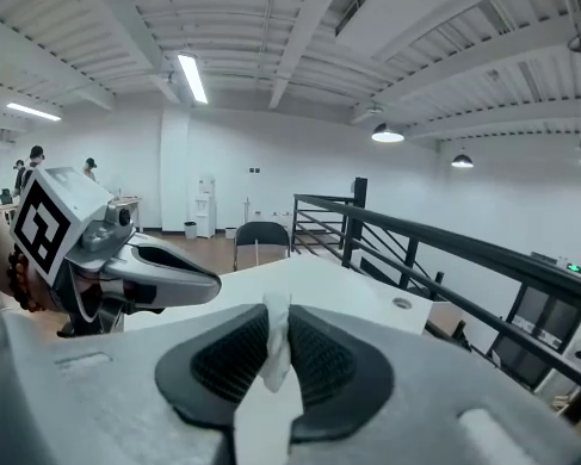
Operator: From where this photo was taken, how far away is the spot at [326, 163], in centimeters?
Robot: 385.0
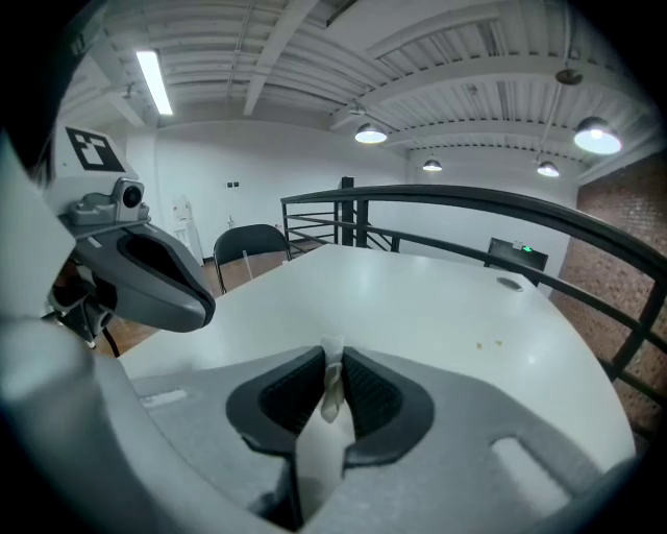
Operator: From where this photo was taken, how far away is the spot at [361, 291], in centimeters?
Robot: 24.7
